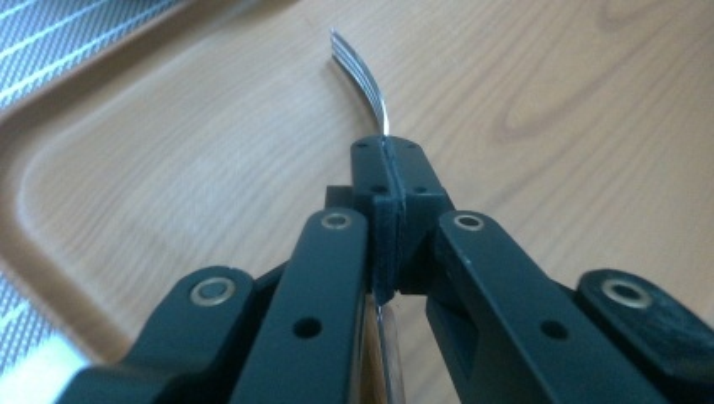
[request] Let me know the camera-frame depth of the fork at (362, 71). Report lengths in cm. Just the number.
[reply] 15.3
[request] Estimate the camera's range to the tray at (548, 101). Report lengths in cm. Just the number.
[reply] 17.5
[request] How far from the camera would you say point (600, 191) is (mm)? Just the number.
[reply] 173
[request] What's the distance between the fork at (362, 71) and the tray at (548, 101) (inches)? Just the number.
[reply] 3.6
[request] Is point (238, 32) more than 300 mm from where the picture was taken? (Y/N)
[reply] N
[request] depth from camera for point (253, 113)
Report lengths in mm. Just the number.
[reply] 142
